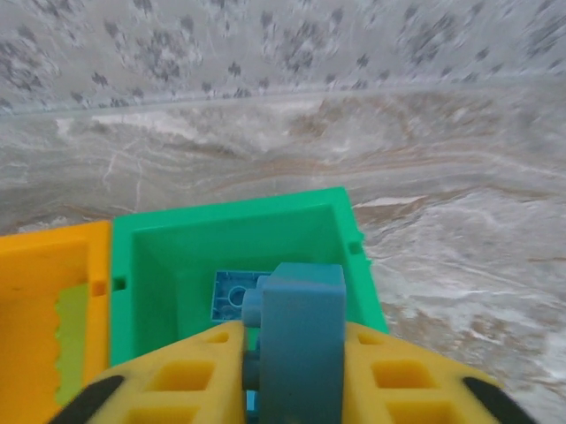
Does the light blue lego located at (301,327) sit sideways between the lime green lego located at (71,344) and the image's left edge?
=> no
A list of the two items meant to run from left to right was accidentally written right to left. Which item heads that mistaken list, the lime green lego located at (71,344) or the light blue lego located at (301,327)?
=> the light blue lego
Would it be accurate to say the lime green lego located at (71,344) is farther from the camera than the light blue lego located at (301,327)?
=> yes
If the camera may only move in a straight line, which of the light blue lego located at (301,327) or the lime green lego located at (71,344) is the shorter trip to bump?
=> the light blue lego
